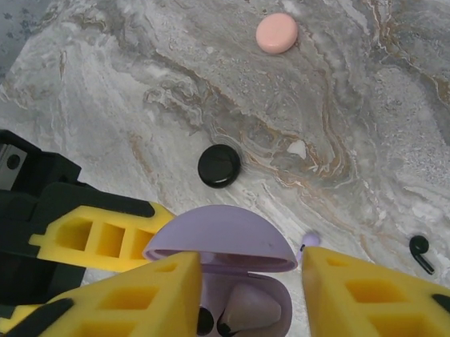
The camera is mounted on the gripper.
Cropping slivers off the image's lower edge, which object is lost sooner, the black earbud at <419, 251> or the pink disc at <276, 34>? -> the black earbud
If the gripper were directly over the black disc at <219, 166> but should be over the lavender earbud at <311, 238>, which way should it shift to correct the error, left or right? -> right
Taking error as where the robot ended minus where it should be, in image x increasing rightward: if it should be at the black earbud at <419, 251> but ended at the pale earbud at <251, 310>, is the error negative or positive? -> negative
Dragging both straight at the camera, does the pink disc at <276, 34> reach it after the pale earbud at <251, 310>? -> yes
If the gripper and the lavender earbud at <311, 238> were listed in the camera's left-to-right order, would the lavender earbud at <311, 238> come last? -> yes
After a 180-degree roll of the camera about its lens axis, is the pale earbud at <251, 310> pictured to the right or left of the black earbud at <419, 251>? -> right
